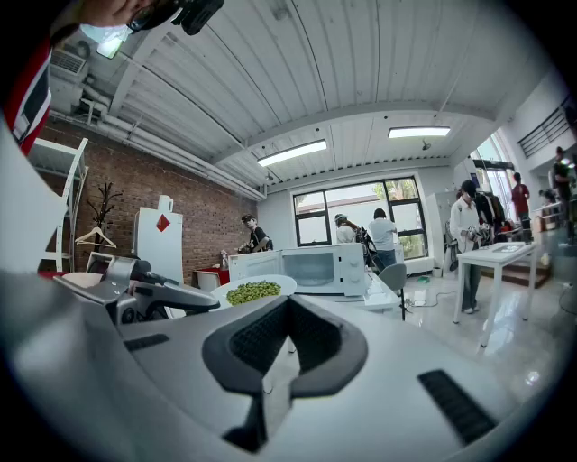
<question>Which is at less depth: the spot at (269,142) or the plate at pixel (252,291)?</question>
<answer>The plate at pixel (252,291)</answer>
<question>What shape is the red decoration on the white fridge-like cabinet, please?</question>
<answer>A diamond shape.</answer>
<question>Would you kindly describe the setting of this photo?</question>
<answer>It is a bright indoor workspace with a brick wall, large windows and several people.</answer>
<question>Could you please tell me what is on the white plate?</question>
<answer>A pile of small green pieces is on the white plate.</answer>
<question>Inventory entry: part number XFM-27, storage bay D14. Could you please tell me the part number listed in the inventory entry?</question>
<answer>The part number listed is XFM-27.</answer>
